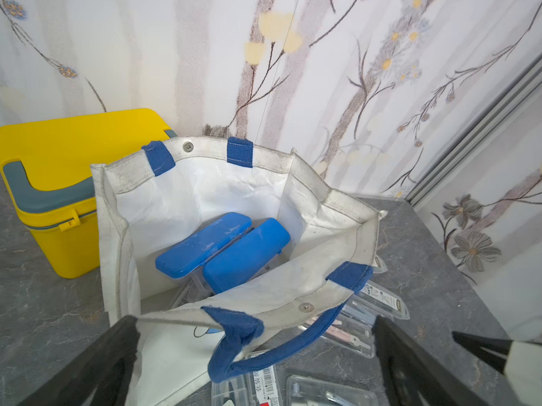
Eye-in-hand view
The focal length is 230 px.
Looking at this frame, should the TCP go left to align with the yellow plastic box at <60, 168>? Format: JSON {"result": true}
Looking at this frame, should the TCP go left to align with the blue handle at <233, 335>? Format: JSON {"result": true}
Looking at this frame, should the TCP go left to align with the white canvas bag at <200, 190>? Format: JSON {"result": true}
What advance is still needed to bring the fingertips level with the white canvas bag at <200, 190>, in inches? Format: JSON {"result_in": 9.5}
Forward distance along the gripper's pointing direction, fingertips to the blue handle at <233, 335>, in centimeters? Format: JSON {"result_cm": 3.4}
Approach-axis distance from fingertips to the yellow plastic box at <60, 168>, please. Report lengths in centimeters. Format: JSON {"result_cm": 18.9}
